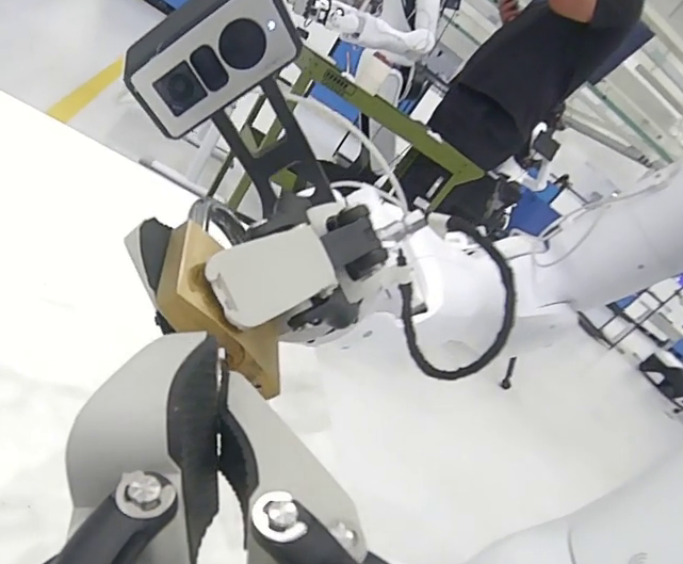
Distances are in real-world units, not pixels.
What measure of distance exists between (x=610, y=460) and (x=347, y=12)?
2.880 meters

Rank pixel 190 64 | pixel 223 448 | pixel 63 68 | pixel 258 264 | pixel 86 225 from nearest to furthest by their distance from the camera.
1. pixel 223 448
2. pixel 258 264
3. pixel 190 64
4. pixel 86 225
5. pixel 63 68

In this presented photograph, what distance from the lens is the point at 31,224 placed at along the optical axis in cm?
41.8

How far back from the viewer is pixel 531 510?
2.151 m

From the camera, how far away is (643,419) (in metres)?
4.357

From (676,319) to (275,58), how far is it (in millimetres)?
6066

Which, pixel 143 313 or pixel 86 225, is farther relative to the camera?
pixel 86 225

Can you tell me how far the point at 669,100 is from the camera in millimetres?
5657

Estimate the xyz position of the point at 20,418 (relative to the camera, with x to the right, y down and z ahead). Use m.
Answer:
(-0.185, 0.076, 0.260)

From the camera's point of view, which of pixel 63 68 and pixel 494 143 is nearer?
pixel 494 143

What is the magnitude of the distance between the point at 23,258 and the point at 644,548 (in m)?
0.484

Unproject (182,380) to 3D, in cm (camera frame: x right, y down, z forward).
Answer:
(-3.2, 2.0, 10.1)

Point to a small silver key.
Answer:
[222, 358]

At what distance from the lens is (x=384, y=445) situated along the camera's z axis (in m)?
1.824

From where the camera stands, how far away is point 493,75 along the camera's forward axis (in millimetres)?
2008

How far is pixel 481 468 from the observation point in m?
2.156

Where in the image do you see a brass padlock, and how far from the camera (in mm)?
[188, 286], 122 mm

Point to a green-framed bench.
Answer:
(331, 70)

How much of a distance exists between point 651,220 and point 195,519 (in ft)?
1.617

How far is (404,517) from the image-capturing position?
1562 mm
